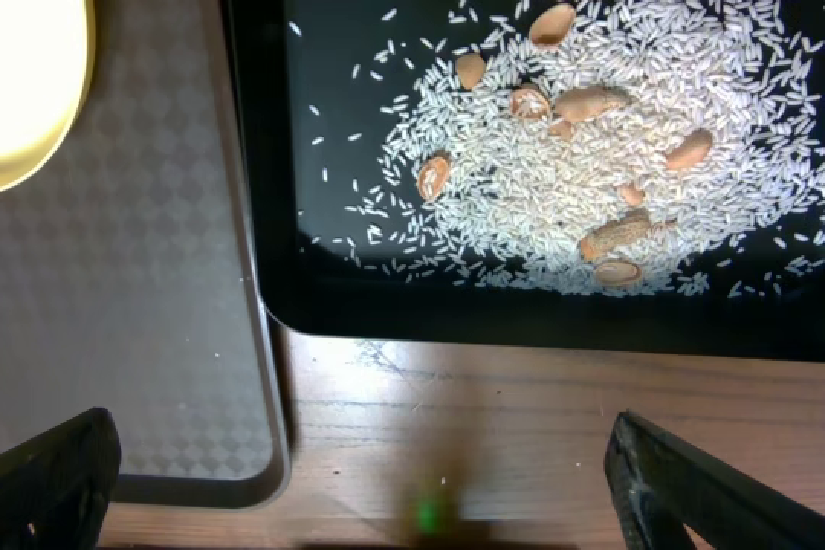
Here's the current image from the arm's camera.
> Sideways distance, fingertips to the black tray at 332,298?
left by 1.3 centimeters
> How far does the hand need to go straight ahead to be even with the black tray at 332,298?
approximately 15.5 centimeters
